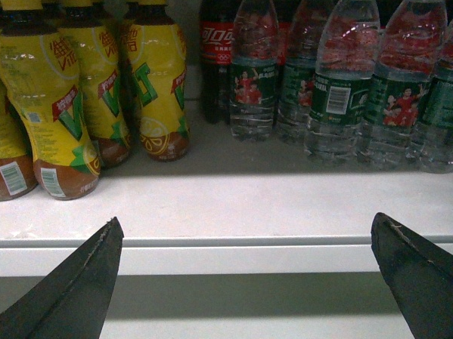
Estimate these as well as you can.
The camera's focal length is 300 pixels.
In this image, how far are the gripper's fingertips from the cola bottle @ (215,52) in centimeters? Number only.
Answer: 39.9
